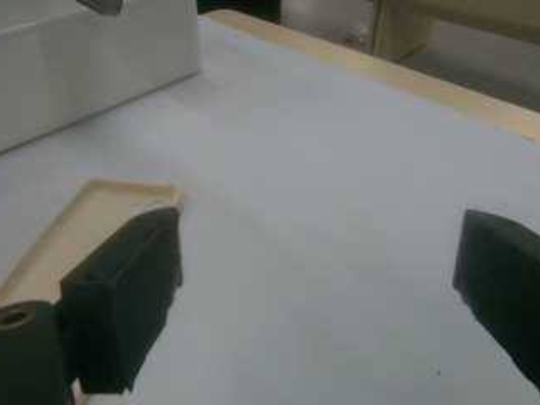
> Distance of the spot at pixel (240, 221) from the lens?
About 0.269 m
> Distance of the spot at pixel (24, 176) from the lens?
About 0.310 m
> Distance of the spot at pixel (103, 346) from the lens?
About 0.067 m
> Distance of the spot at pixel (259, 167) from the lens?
About 0.311 m
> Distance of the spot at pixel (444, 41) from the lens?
About 2.179 m
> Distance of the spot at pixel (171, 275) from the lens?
About 0.090 m
